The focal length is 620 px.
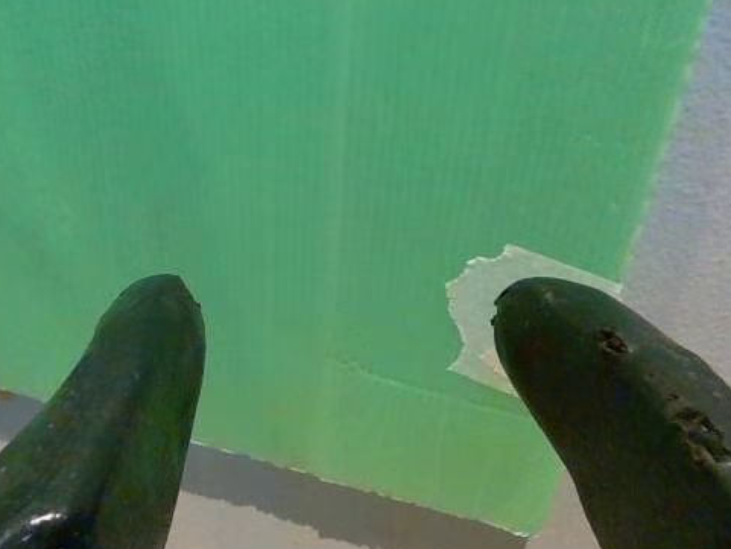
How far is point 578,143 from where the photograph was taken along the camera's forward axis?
0.15 m

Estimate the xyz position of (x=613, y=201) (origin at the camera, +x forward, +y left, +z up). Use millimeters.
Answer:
(153, -60, 18)

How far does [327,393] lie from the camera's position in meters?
0.20

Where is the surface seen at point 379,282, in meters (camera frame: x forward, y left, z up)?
(0.179, -0.004, -0.002)

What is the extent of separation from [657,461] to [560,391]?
0.02m

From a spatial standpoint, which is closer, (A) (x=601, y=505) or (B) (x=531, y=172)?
(A) (x=601, y=505)

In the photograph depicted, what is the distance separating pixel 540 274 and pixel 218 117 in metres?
0.10

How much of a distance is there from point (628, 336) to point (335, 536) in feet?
0.70

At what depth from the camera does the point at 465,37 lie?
145mm

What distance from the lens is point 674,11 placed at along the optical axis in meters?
0.13

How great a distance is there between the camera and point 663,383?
7.0cm

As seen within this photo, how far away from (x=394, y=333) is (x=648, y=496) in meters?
0.12

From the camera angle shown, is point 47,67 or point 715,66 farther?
point 47,67

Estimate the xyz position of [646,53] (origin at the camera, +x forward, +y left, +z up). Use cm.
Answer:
(13.7, -6.1, 4.8)

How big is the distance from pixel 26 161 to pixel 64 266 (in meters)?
0.04

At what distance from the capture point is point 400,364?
0.623 feet

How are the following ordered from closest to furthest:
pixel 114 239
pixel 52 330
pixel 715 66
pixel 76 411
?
pixel 76 411, pixel 715 66, pixel 114 239, pixel 52 330

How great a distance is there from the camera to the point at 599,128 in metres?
0.15

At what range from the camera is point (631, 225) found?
0.507 ft

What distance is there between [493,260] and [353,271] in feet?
0.13

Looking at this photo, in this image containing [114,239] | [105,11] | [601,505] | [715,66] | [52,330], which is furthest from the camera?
[52,330]

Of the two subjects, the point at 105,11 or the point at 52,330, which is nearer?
the point at 105,11

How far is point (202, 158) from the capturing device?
0.18 meters
